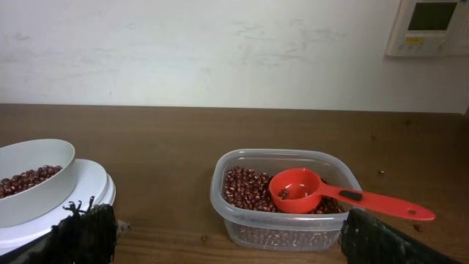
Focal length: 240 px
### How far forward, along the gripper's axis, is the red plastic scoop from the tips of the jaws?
Approximately 17.0 centimetres

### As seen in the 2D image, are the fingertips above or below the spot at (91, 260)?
Above

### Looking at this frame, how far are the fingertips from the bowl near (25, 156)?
Approximately 35.4 centimetres

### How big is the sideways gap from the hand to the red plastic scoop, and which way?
7.9 centimetres to the right

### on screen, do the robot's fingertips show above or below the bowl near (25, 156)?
Below

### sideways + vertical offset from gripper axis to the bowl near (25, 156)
27.8 centimetres to the left; 9.0 centimetres down

